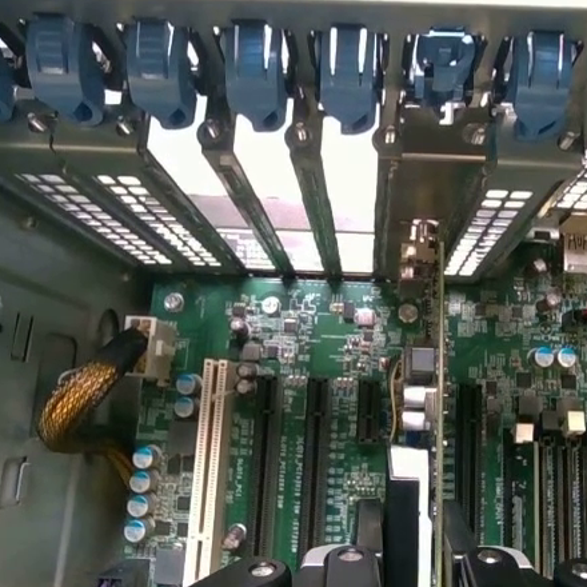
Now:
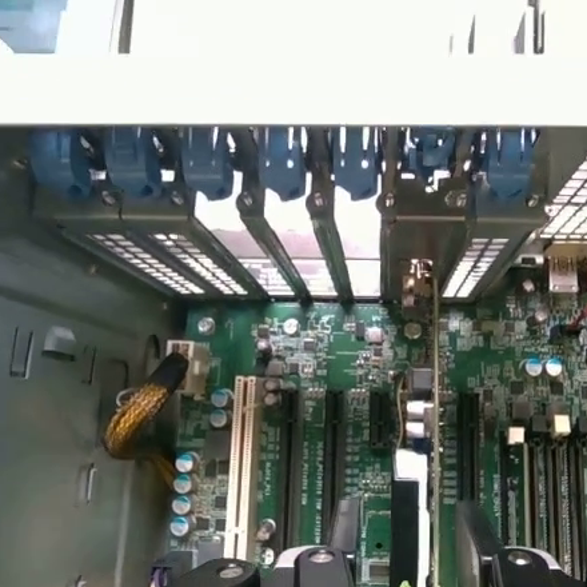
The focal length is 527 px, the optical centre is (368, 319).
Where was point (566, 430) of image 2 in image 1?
[580, 428]
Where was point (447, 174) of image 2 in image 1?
[462, 105]
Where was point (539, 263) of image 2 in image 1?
[554, 238]
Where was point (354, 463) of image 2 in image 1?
[338, 462]
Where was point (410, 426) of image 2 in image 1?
[407, 416]
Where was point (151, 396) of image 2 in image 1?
[96, 377]
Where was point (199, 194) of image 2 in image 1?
[153, 121]
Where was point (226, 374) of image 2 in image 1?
[194, 357]
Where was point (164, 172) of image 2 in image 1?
[109, 93]
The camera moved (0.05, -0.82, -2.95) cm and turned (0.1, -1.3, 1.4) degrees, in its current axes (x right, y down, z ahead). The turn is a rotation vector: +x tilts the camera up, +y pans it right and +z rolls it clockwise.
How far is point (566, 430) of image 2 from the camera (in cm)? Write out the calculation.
In image 1: (580, 428)
Lens distortion: small
With the camera's turn undone = (580, 428) rotated by (-0.1, 1.3, -1.4) degrees = (597, 425)
Parallax in x = 597 - 566 = 31 px
Pixels from centre = 597 - 368 = 229 px
Depth = (focal length × move right - pixels from centre × move ahead) / parallax = (527 × 0.05 - 229 × (-2.95)) / 31 = (26.35 - (-675.55)) / 31 = 701.9 / 31 = 22.6 cm
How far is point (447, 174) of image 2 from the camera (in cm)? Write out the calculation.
In image 1: (462, 105)
Lens distortion: small
With the camera's turn undone = (462, 105) rotated by (-0.1, 1.3, -1.4) degrees = (469, 103)
Parallax in y = 103 - 174 = -71 px
Pixels from centre = 103 - 319 = -216 px
Depth = (focal length × move down - pixels from centre × move ahead) / parallax = (527 × (-0.82) - (-216) × (-2.95)) / (-71) = (-432.14 - 637.2) / (-71) = -1069.34 / (-71) = 15.1 cm
